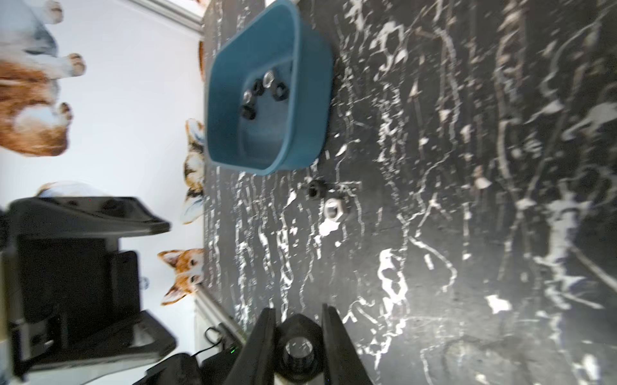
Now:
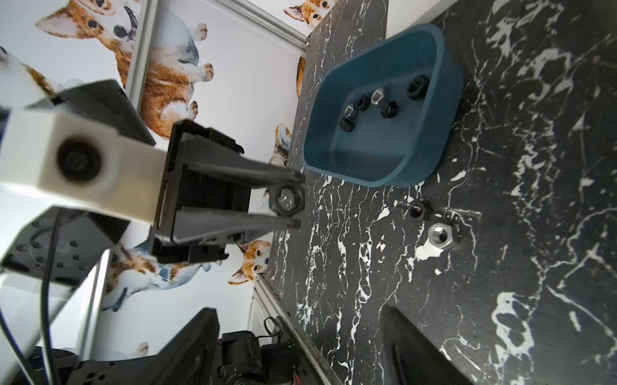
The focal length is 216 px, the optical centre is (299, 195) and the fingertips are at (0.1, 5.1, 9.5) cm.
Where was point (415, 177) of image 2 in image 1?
[305, 158]
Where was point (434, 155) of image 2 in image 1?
[317, 133]
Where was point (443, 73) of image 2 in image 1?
[305, 49]
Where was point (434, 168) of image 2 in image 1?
[322, 145]
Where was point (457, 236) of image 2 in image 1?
[346, 208]
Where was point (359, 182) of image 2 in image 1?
[255, 171]
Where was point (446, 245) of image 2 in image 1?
[339, 218]
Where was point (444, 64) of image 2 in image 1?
[303, 40]
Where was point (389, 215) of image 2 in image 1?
[296, 198]
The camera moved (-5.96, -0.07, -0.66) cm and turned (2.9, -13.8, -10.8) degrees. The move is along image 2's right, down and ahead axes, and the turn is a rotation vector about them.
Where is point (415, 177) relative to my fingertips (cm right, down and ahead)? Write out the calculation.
Same point in image 1: (305, 158)
Lens distortion: small
Corrected for the turn = (305, 158) rotated by (-2.9, 13.8, 10.8) degrees = (364, 175)
Parallax in x = 364 − 415 = -51 px
Pixels from centre = 364 − 299 = 65 px
Depth = (focal length × move right − pixels from centre × move ahead) ÷ parallax = (216 × (-5.96) − 65 × (-0.66)) ÷ (-51) = (-1287.36 − (-42.9)) ÷ (-51) = -1244.46 ÷ (-51) = 24.4 cm
Right of the camera ≈ 13.0 cm
Down from the camera ≈ -1.8 cm
From the fingertips = (right, down, depth) − fingertips = (13.0, -1.8, 24.4) − (0.1, 5.1, 9.5) = (12.9, -6.9, 14.9) cm
Would the fingertips close on that exact spot? no
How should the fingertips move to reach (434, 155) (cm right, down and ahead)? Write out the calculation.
Same point in image 1: (317, 133)
Lens distortion: small
Corrected for the turn = (317, 133) rotated by (-2.9, 13.8, 10.8) degrees = (382, 151)
Parallax in x = 382 − 434 = -52 px
Pixels from centre = 382 − 299 = 83 px
Depth = (focal length × move right − pixels from centre × move ahead) ÷ parallax = (216 × (-5.96) − 83 × (-0.66)) ÷ (-52) = (-1287.36 − (-54.78)) ÷ (-52) = -1232.58 ÷ (-52) = 23.7 cm
Right of the camera ≈ 14.8 cm
Down from the camera ≈ -4.1 cm
From the fingertips = (right, down, depth) − fingertips = (14.8, -4.1, 23.7) − (0.1, 5.1, 9.5) = (14.7, -9.2, 14.2) cm
Would the fingertips close on that exact spot? no
